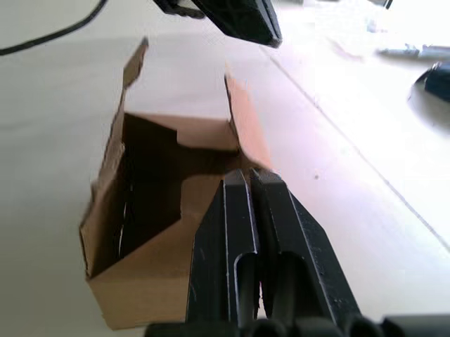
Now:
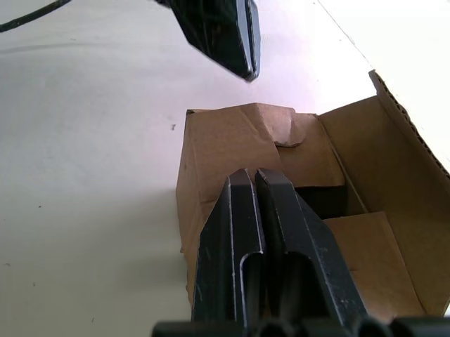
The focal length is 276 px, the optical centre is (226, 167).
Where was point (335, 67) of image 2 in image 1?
[261, 88]
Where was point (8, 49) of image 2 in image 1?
out of view
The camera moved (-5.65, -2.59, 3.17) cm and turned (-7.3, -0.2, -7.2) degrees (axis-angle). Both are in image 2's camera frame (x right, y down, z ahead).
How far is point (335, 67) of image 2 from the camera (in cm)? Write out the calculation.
Same point in image 1: (261, 88)
Lens distortion: small
With the camera's turn undone = (261, 88) rotated by (7.3, 0.2, 7.2) degrees = (276, 54)
Shift in x = 276 - 335 = -59 px
Pixels from centre = 276 - 226 = 50 px
Depth = (focal length * move right - pixels from centre * move ahead) / shift = (276 * (-5.65) - 50 * 3.17) / (-59) = (-1559.4 - 158.5) / (-59) = -1717.9 / (-59) = 29.1 cm
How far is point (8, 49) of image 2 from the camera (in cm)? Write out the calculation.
Same point in image 1: out of view, so can't triangulate
Depth by eye: about 21.2 cm
